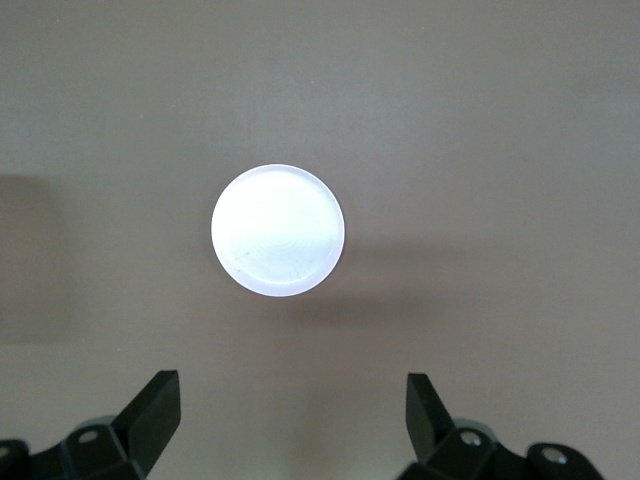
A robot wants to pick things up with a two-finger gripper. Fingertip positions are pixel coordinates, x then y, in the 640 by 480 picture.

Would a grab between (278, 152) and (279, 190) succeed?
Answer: Yes

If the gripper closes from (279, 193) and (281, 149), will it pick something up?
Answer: Yes

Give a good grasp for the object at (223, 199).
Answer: [[279, 305], [280, 268]]

